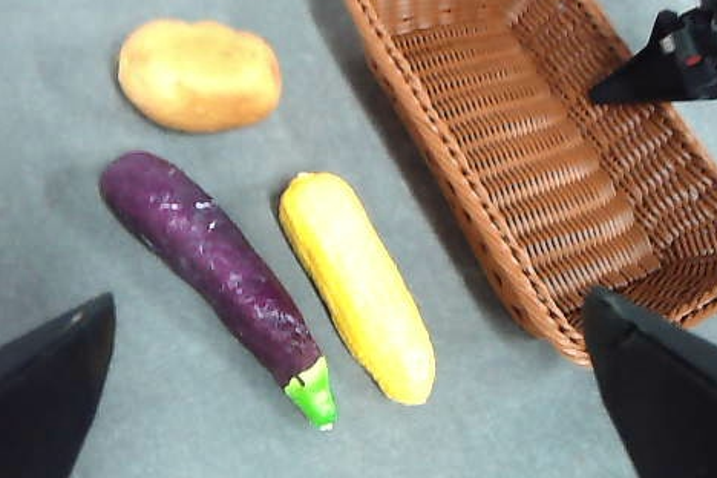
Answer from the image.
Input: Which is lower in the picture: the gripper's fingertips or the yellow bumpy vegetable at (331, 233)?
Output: The gripper's fingertips.
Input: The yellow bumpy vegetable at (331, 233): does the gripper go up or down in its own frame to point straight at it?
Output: Down.
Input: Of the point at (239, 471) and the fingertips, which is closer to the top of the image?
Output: The fingertips.
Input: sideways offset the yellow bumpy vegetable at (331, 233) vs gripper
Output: Left: 0.011 metres.
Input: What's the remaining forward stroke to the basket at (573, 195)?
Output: Approx. 0.324 metres.
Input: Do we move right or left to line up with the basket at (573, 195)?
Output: Right.
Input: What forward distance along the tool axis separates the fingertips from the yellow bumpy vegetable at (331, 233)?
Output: Approx. 0.216 metres.
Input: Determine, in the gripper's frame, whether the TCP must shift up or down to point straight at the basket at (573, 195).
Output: Down.
